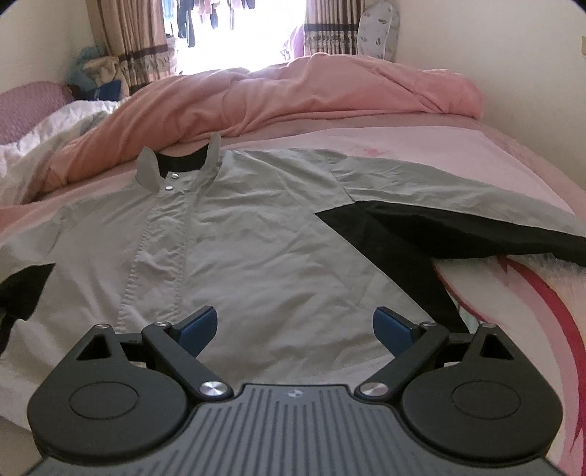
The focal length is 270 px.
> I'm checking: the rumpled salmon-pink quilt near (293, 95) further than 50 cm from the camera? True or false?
true
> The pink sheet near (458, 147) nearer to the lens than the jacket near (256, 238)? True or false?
false
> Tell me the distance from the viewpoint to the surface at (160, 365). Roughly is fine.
7 cm
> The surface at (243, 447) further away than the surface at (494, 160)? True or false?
false
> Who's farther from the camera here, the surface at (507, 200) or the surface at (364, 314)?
the surface at (507, 200)
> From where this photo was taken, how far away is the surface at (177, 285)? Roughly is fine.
24 cm
